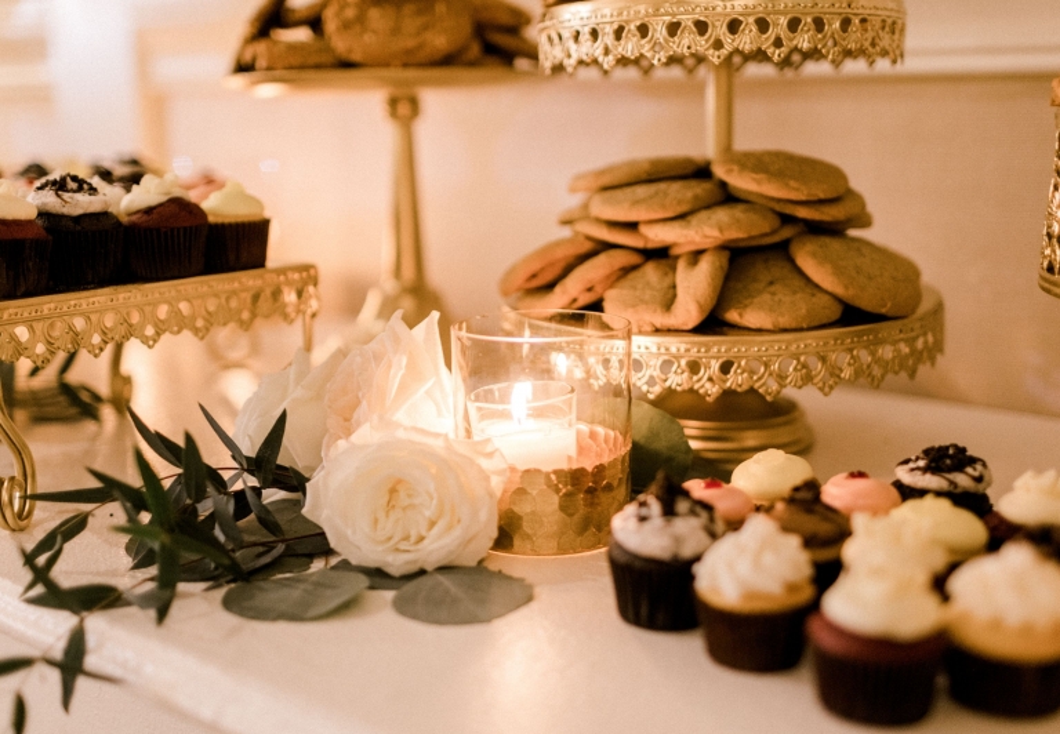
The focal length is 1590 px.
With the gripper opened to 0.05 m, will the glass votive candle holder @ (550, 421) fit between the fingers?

No.

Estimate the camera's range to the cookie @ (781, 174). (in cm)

Approximately 82.0 cm.

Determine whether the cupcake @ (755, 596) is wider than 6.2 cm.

No.

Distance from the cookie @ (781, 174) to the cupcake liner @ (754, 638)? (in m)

Straight line: 0.309 m.

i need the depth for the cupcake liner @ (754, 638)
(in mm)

The camera is 588 mm from the cupcake liner @ (754, 638).

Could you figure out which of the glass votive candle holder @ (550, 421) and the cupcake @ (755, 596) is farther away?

Farther: the glass votive candle holder

